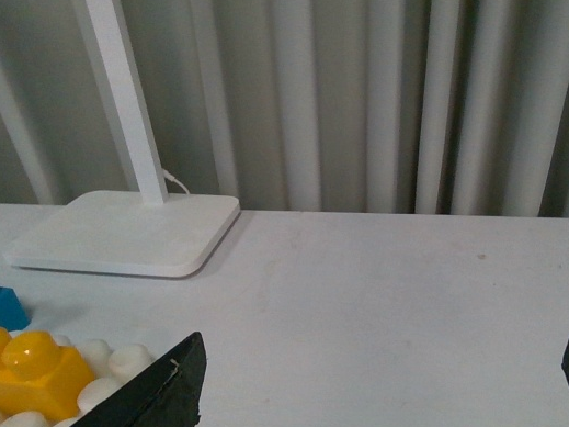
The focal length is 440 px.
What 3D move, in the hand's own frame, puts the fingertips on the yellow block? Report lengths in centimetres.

Left 18.0 centimeters, then down 11.6 centimeters, then forward 9.9 centimeters.

